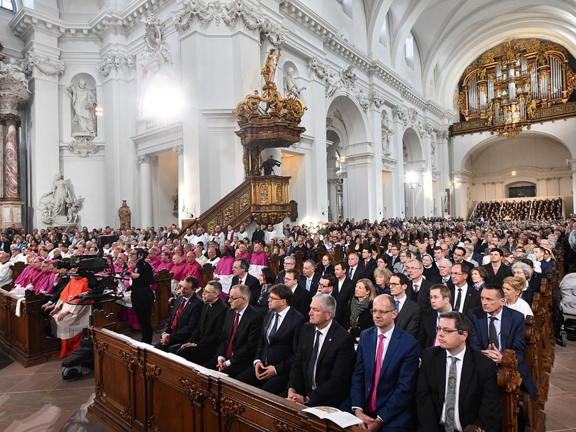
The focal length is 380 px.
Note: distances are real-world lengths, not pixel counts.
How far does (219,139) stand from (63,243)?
556 centimetres

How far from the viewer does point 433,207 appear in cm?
2747

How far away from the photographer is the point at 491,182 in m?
33.4

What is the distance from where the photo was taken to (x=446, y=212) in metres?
29.7

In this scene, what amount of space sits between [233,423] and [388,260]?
17.5 ft

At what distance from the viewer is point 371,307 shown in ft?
13.5

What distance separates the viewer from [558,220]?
2203 centimetres

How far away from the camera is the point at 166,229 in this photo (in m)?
13.4

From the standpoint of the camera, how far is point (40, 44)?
15156 mm

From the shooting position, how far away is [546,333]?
13.9 ft

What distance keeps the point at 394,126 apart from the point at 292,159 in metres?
9.65

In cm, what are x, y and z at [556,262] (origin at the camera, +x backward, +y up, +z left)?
(-660, -81, -466)

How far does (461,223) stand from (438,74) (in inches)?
551

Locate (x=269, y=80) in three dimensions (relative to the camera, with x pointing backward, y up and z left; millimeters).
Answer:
(-12062, 4308, 602)

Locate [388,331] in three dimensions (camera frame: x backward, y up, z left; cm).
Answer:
(-271, -83, -71)

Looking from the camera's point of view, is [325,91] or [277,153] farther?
[325,91]

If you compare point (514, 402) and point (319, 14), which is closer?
point (514, 402)

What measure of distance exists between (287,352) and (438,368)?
4.59 ft

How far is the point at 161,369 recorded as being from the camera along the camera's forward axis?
3.01 meters

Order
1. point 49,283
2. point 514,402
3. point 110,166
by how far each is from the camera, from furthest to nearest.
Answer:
point 110,166 → point 49,283 → point 514,402

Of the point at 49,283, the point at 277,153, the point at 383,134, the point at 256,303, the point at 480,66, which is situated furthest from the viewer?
the point at 480,66

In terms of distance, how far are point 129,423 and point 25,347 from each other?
2927 mm
